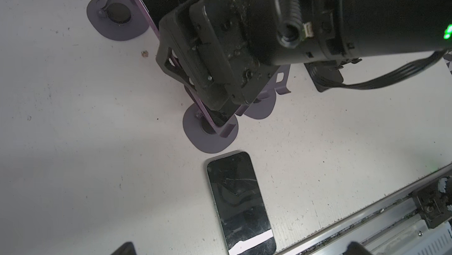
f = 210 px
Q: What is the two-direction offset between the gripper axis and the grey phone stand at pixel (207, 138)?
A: left: 0.037 m / down: 0.072 m
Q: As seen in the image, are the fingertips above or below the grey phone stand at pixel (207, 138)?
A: below
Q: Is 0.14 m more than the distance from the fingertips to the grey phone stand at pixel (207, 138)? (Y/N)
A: N
